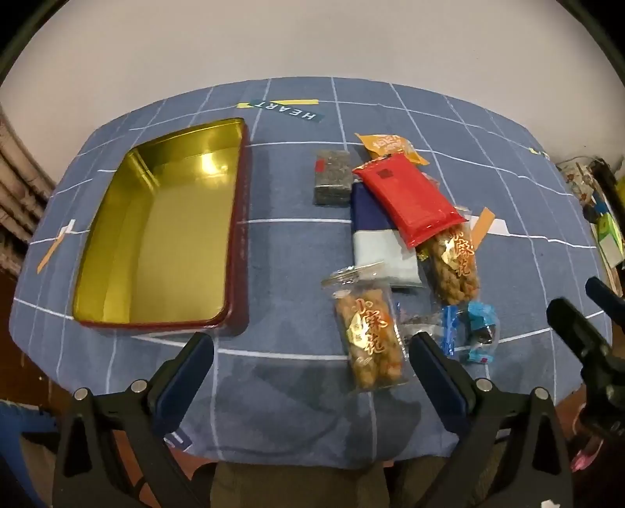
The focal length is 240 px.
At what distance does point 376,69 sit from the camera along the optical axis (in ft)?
1.157

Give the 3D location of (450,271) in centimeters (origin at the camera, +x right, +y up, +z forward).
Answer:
(10.6, -0.4, 16.2)

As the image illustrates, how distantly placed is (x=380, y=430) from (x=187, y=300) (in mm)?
191

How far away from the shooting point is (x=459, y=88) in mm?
346

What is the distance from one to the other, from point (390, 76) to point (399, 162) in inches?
13.63

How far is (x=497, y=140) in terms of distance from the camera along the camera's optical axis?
27.2 centimetres

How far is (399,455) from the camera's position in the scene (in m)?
0.126

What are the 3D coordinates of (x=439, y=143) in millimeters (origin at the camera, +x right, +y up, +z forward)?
(174, 166, 264)

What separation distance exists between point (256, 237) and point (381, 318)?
0.131 metres

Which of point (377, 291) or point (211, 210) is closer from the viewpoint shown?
point (377, 291)

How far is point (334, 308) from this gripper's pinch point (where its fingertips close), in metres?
0.055

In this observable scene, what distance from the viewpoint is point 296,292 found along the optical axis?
191 mm

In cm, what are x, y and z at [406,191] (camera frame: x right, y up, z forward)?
(7.8, 6.1, 18.0)

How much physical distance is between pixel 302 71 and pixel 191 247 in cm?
41.6

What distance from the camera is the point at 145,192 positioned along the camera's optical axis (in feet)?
0.875

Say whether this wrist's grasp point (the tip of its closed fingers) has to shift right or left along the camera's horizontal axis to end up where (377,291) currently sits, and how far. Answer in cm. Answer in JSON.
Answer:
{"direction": "right", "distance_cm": 4.7}

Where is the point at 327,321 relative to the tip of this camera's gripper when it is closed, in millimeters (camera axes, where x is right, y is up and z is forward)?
(12, -8, 48)

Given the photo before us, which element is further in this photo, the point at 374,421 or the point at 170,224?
the point at 170,224

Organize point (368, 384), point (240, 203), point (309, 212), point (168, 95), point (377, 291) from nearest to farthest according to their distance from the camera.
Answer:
point (368, 384) → point (377, 291) → point (240, 203) → point (309, 212) → point (168, 95)

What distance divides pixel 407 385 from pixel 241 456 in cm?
13.7

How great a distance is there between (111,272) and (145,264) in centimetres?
5.7

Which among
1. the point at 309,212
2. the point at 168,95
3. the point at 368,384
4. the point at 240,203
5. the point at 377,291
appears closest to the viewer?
the point at 368,384

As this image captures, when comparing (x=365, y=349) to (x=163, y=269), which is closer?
(x=365, y=349)

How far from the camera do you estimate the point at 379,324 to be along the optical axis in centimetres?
15.1

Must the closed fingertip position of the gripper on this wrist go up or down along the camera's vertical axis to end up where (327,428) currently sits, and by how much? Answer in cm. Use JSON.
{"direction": "down", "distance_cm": 8.0}

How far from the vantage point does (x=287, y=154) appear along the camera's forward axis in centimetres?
26.8

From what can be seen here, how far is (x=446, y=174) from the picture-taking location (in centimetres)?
23.7
